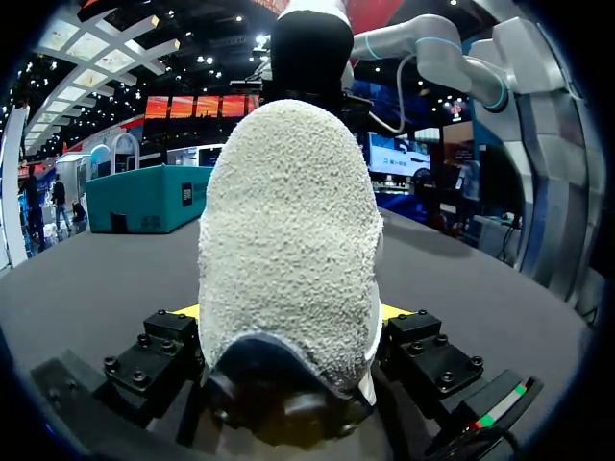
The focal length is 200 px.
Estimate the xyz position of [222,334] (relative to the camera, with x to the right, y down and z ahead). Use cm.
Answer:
(-2.4, 3.1, 5.2)

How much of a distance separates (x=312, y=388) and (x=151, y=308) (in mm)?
170

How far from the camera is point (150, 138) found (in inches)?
153.73

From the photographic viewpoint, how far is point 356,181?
0.060 metres

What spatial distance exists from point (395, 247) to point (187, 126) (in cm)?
555.3

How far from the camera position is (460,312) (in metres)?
0.135

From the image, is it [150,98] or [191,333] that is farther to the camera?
[150,98]

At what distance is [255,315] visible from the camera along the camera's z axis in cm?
5.2

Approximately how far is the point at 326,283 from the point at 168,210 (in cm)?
41.4

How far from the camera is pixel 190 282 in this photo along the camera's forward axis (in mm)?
192

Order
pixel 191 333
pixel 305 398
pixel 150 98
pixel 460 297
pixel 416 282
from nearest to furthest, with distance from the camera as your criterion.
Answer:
pixel 305 398
pixel 191 333
pixel 460 297
pixel 416 282
pixel 150 98

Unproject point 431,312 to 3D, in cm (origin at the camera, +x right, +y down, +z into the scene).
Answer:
(11.7, 7.4, 14.4)

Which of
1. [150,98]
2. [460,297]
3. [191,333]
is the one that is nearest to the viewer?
[191,333]

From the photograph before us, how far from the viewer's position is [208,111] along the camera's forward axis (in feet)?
13.632

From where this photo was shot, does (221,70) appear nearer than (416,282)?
No

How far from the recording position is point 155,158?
4085 millimetres

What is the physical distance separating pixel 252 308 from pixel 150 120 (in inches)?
246.05

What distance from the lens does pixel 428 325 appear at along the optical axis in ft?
0.200

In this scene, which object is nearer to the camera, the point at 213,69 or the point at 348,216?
the point at 348,216

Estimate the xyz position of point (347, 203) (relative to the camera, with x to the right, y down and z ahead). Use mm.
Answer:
(14, -8, 58)

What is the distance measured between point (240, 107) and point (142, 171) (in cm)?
519.0

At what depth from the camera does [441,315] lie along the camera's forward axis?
138mm

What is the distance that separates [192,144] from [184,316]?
541.7 cm
